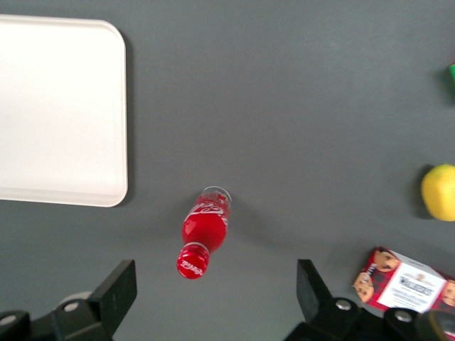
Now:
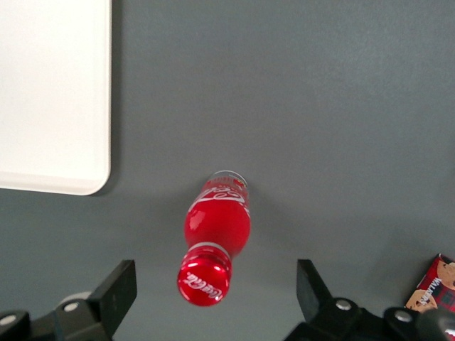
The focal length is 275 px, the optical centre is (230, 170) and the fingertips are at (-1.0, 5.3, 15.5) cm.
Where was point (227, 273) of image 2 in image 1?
[205, 260]
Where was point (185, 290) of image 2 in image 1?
[181, 270]
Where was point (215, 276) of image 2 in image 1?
[198, 262]
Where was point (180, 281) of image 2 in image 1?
[178, 264]
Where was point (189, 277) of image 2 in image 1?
[183, 262]
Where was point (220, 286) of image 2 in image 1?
[201, 267]
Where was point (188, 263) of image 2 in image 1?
[183, 254]
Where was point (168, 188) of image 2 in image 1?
[171, 200]
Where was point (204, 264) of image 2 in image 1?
[192, 255]
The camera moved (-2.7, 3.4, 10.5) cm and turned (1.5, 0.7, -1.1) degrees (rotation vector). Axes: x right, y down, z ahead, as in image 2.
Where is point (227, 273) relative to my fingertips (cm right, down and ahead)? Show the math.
Match in image 1: (205, 260)
Lens distortion: small
With the camera's turn undone = (205, 260) rotated by (-1.5, -0.7, 1.1) degrees = (200, 268)
Disparity in x = 200 - 227 = -27 px
Pixels from centre = 200 - 230 = -30 px
Depth = (focal length * move right - pixels from centre * move ahead) / disparity = (275 * (-2.7) - (-30) * 10.5) / (-27) = (-742.5 - (-315)) / (-27) = -427.5 / (-27) = 15.8 cm
Right of the camera = (x - centre x) * depth / focal length = (227 - 230) * 15.8 / 275 = -0.2 cm
Down from the camera = (y - centre y) * depth / focal length = (273 - 170) * 15.8 / 275 = 5.9 cm
Offset = (right, down, depth) - fingertips = (-0.2, 5.9, 15.8) - (-1.0, 5.3, 15.5) = (0.8, 0.6, 0.3) cm
Between the fingers? yes
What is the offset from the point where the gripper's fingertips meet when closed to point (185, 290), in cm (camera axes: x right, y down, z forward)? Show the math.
Match in image 1: (181, 270)
Lens distortion: small
With the camera's turn undone = (181, 270) rotated by (-1.5, -0.7, 1.1) degrees = (175, 277)
Disparity in y = 277 - 290 = -13 px
Pixels from centre = 277 - 170 = 107 px
Depth = (focal length * move down - pixels from centre * move ahead) / disparity = (275 * 3.4 - 107 * 10.5) / (-13) = (935 - 1123.5) / (-13) = -188.5 / (-13) = 14.5 cm
Right of the camera = (x - centre x) * depth / focal length = (185 - 230) * 14.5 / 275 = -2.4 cm
Down from the camera = (y - centre y) * depth / focal length = (290 - 170) * 14.5 / 275 = 6.3 cm
Offset = (right, down, depth) - fingertips = (-2.4, 6.3, 14.5) - (-1.0, 5.3, 15.5) = (-1.4, 1.0, -1.0) cm
Between the fingers? yes
